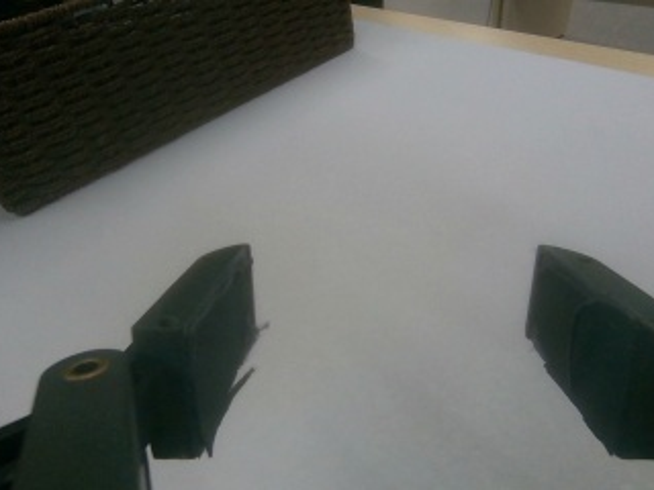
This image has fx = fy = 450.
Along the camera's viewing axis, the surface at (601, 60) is 40.4 centimeters out.
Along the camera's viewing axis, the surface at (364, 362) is 21.6 centimeters out.
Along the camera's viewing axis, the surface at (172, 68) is 37.5 centimeters out.
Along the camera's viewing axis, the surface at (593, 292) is 7.6 centimeters out.
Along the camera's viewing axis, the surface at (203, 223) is 31.1 centimeters out.
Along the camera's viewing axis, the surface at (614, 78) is 37.0 centimeters out.
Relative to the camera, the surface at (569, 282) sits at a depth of 8.3 centimeters.
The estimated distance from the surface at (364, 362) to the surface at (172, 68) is 29.7 centimeters.
